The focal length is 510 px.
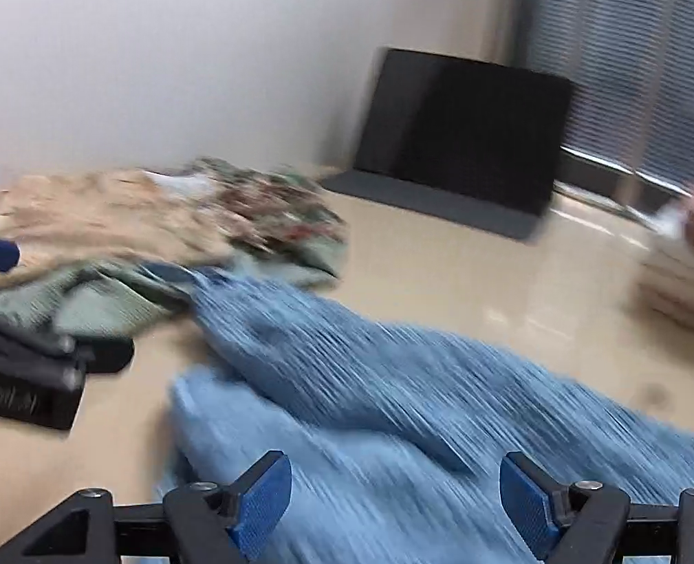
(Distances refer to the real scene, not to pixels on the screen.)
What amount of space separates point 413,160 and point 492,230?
0.195 meters

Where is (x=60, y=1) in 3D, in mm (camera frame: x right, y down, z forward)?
(-285, -279, 387)

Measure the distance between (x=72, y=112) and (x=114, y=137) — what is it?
6.0 cm

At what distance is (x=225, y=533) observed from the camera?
2.82 inches

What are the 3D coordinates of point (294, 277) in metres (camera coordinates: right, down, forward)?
(-0.040, -0.004, 0.382)

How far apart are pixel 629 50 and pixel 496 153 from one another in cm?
29.4

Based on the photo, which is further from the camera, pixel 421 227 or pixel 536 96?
pixel 536 96

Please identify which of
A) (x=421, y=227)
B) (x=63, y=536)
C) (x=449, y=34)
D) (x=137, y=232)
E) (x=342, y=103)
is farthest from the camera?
(x=449, y=34)

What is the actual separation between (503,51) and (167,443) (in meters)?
0.780

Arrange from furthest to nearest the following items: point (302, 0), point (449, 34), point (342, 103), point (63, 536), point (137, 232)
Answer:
1. point (449, 34)
2. point (342, 103)
3. point (302, 0)
4. point (137, 232)
5. point (63, 536)

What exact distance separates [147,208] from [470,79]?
452 millimetres

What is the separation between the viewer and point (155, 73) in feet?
1.657

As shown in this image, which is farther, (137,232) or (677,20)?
(677,20)

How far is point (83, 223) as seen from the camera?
15.13 inches

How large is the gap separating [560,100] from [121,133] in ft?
1.733

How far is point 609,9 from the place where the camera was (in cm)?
63.1

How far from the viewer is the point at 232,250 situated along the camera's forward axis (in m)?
0.375

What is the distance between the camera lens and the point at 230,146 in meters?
0.625

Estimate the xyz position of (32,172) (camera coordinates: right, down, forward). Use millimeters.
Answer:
(-319, -117, 439)

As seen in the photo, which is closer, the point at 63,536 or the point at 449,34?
the point at 63,536

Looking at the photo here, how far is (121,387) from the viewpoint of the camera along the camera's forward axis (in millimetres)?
263

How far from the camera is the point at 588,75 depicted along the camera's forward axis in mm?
695

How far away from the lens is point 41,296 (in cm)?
28.2
